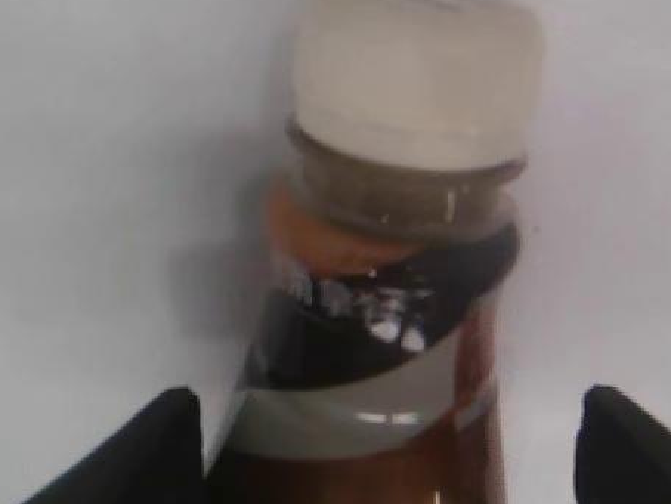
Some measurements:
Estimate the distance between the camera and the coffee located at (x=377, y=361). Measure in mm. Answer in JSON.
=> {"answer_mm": 98}
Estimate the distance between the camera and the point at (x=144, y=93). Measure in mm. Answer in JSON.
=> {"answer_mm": 128}
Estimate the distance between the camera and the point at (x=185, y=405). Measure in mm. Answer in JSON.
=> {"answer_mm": 112}
